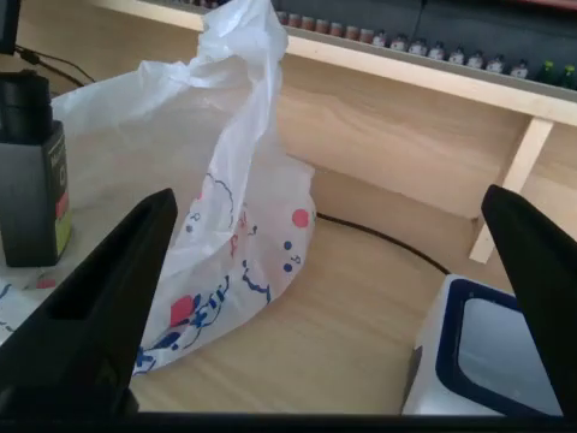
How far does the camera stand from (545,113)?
32.7 centimetres

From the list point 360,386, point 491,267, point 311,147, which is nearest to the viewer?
point 360,386

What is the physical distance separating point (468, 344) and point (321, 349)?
0.11m

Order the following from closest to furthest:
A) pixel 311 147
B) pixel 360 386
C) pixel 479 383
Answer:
pixel 479 383
pixel 360 386
pixel 311 147

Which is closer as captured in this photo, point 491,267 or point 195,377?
point 195,377

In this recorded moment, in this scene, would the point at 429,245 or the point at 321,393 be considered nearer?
the point at 321,393

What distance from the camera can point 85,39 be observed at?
0.67 metres

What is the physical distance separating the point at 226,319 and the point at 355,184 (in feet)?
1.06

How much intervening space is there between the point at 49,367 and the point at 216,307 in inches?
7.70

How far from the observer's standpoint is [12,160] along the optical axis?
10.53 inches

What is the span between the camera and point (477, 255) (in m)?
0.41

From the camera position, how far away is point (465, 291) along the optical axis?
0.26 m

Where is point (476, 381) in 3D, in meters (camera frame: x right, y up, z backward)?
(0.103, -0.091, -0.209)

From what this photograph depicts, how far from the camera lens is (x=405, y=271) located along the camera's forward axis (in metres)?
0.40

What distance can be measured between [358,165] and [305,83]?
0.431 ft

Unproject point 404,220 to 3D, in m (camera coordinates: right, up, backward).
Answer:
(0.142, -0.005, -0.472)

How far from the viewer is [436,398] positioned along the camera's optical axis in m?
0.20

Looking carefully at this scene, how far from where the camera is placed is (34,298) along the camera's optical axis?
0.27m

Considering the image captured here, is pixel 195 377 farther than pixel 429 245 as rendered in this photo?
No

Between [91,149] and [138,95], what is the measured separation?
63 mm

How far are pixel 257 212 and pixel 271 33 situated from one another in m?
0.14

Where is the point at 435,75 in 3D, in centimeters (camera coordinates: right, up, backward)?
(13.7, 13.1, -35.5)

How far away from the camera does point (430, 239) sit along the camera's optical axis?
446mm
